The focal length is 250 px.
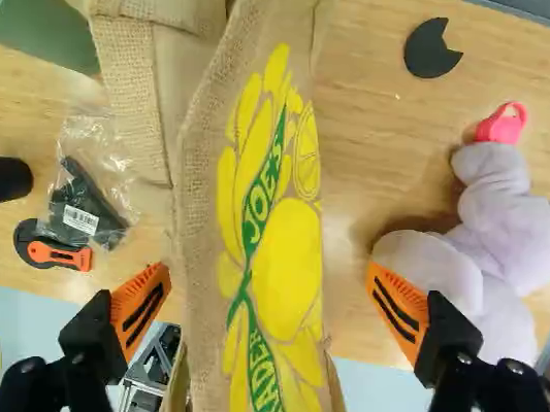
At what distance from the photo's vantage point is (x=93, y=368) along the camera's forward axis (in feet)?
0.318

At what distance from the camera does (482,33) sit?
1.183 feet

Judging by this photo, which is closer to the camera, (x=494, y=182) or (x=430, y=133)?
(x=494, y=182)

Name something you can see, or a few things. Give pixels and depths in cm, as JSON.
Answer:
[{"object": "bag", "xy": [284, 224], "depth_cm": 27.0}, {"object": "plastic packet", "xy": [93, 195], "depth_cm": 39.3}, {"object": "lilac plush toy", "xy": [522, 230], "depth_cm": 29.5}]

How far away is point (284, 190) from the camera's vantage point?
0.861ft

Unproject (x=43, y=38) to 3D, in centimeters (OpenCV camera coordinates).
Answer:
(-25.4, -18.5, 26.2)

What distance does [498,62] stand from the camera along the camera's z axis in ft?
1.208

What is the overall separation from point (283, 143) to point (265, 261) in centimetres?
11.4

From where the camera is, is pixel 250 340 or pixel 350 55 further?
pixel 350 55

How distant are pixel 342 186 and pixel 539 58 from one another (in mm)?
342

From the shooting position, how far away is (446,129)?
1.264 ft

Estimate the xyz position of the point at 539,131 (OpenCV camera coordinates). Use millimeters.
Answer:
(407, -115, 386)

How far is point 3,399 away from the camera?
0.082m

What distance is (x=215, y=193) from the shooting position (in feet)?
0.417

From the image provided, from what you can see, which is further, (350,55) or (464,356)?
(350,55)

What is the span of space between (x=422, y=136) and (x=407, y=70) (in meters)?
0.099

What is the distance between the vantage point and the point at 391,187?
402 mm

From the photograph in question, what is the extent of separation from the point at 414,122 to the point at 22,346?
80.98 inches
